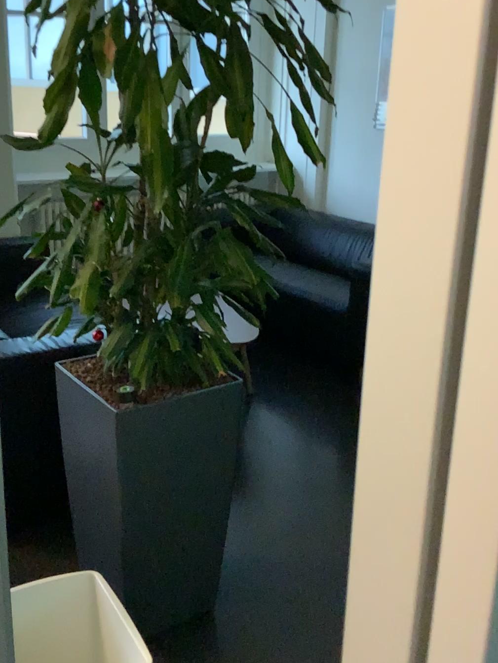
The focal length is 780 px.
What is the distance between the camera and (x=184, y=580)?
7.49 feet

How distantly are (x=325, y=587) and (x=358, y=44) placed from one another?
11.9 ft

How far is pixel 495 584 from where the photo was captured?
14.1 inches

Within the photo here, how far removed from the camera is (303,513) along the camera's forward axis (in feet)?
9.34

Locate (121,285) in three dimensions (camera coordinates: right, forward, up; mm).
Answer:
(-333, 2043, 122)

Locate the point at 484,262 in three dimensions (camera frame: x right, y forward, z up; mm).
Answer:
(98, 327, 29)

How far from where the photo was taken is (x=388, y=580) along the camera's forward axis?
16.2 inches

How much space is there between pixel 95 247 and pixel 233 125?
458 millimetres

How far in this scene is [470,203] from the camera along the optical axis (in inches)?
13.1

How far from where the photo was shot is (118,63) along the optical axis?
1671 mm

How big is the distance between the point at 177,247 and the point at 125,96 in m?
0.41

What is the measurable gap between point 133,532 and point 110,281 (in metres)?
0.67

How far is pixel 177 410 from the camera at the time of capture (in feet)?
6.67

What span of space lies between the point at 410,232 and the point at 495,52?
0.09 meters

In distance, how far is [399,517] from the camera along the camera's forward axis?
1.31 ft

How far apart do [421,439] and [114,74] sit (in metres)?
1.49

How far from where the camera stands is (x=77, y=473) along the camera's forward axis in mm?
2257

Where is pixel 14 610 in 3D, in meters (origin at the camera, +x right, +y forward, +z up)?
(-0.62, 2.08, -0.73)
